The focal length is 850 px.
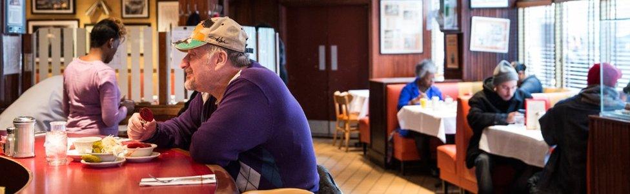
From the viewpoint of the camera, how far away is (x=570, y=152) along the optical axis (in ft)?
19.4

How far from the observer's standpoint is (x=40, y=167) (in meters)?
3.33

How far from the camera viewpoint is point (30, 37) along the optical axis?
7.16 metres

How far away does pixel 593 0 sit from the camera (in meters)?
8.19

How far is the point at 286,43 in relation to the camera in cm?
1425

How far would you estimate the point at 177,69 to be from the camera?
7098 millimetres

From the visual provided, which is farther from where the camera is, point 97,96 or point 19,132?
point 97,96

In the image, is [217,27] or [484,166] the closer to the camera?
[217,27]

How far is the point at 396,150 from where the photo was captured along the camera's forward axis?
9969 millimetres

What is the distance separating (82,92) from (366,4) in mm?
8810

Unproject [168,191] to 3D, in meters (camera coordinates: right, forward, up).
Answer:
(-0.48, 2.78, -0.31)

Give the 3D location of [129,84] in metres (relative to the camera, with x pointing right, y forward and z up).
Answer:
(-1.79, 8.21, 0.12)

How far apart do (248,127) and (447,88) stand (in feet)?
23.1

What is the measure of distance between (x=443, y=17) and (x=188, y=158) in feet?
23.7

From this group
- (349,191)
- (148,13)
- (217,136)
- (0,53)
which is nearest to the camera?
(217,136)

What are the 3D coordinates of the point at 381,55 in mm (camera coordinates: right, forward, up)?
(1047, 13438, 649)

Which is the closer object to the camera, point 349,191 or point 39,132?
point 39,132

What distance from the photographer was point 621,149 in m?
5.30

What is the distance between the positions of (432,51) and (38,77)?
759 centimetres

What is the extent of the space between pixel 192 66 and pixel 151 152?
1.33 ft

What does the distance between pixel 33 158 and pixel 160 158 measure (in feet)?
1.75

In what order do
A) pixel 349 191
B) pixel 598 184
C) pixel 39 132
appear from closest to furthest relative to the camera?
pixel 39 132 → pixel 598 184 → pixel 349 191

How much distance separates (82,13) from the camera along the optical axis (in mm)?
13039
